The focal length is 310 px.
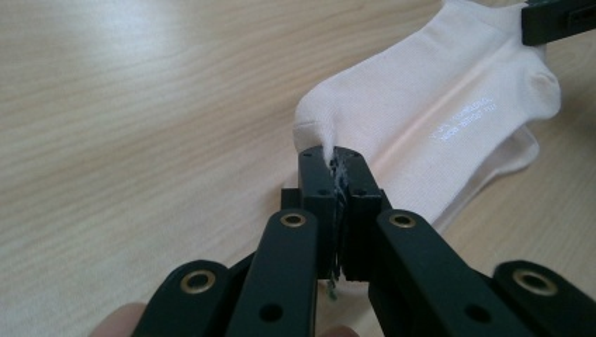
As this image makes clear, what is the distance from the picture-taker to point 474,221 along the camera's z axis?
0.16 metres

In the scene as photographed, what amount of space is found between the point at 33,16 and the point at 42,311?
16.0 centimetres

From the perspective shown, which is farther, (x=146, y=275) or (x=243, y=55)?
(x=243, y=55)

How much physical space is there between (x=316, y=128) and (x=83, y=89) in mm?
126

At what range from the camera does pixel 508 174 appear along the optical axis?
19.0 centimetres

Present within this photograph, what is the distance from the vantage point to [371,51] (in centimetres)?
22.6

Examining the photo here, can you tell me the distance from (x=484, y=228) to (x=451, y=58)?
0.09 metres

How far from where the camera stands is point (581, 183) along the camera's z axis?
0.20 m

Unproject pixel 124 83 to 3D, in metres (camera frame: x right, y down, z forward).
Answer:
(-0.091, -0.045, 0.158)

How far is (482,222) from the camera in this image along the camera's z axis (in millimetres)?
165

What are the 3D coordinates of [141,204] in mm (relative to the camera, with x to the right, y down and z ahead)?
(-66, 15, 127)

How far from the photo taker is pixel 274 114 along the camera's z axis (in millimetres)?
171

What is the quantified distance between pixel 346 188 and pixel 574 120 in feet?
0.86

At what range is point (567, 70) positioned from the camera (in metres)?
0.28

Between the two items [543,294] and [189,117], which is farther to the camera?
[189,117]

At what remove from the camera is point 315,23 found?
229 millimetres

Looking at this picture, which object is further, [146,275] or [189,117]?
[189,117]

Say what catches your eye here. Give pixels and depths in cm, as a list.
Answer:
- sock (436, 113): 13.5 cm
